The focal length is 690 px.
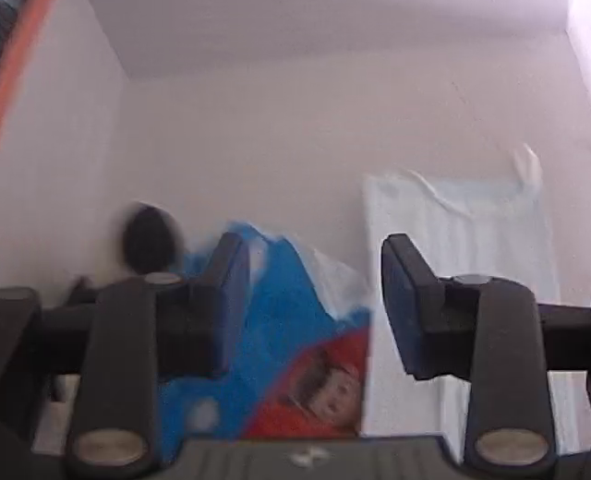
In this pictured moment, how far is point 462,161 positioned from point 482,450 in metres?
0.322

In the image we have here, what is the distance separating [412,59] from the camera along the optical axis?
40.9 centimetres

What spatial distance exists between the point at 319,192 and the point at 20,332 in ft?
0.989

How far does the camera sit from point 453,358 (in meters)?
0.100

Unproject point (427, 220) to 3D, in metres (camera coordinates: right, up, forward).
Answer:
(0.067, 0.009, 0.349)

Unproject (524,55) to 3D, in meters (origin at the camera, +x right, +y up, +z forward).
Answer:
(0.142, 0.110, 0.394)

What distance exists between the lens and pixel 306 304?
291 millimetres

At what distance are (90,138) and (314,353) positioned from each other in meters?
0.192

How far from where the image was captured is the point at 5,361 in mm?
75

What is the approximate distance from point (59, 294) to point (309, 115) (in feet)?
0.589

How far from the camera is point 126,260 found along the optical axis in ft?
0.985

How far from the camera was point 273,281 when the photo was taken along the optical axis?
0.290m

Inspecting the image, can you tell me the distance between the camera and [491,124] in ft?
1.229

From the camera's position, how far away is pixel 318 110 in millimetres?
405

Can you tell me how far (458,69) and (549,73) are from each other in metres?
0.057

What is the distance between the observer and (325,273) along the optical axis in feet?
0.979

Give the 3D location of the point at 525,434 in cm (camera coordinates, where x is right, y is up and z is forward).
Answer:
(2.2, -2.0, 6.4)
